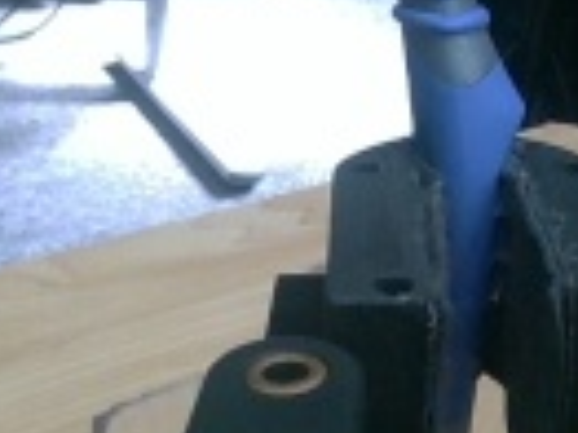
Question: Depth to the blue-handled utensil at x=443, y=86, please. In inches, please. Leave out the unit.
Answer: 3.8

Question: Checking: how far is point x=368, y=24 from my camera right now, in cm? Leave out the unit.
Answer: 235.6

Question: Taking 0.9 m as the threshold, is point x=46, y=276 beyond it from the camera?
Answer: no

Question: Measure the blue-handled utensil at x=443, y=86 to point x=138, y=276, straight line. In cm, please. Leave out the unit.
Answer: 35.6

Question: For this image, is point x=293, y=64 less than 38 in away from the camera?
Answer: no

